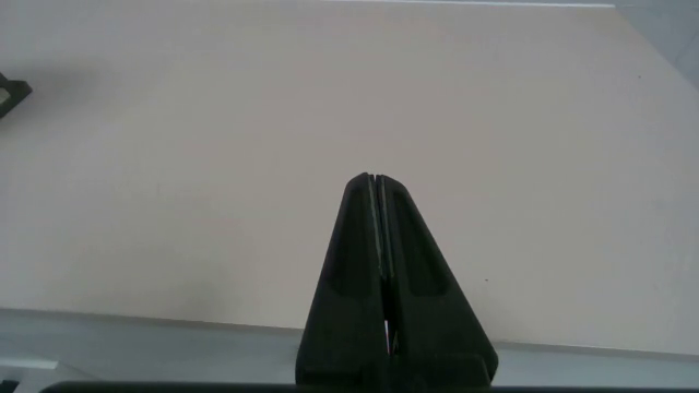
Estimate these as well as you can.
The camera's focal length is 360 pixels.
distance camera to point (345,309) (cm) ... 7
distance camera to point (46,189) (cm) ... 35
distance camera to point (263,230) (cm) ... 32
distance camera to point (626,55) (cm) ... 46
distance camera to point (377,102) (cm) ... 42
